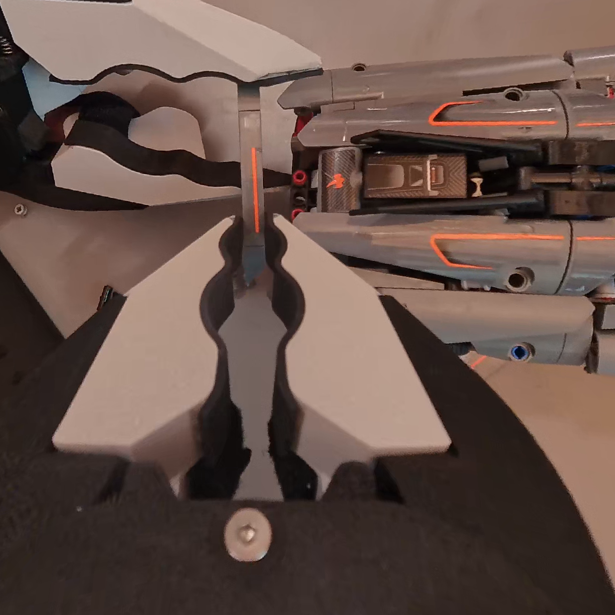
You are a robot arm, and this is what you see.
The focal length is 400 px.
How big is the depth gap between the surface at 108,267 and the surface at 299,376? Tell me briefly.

By about 162 millimetres.

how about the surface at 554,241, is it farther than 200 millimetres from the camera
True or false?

False.

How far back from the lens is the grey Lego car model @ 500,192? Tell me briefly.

Roughly 140 millimetres.

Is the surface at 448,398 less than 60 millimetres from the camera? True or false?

False.

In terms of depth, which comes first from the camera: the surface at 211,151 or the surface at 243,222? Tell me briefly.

The closer one is the surface at 243,222.

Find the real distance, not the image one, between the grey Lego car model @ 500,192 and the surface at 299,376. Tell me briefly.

Around 103 millimetres.

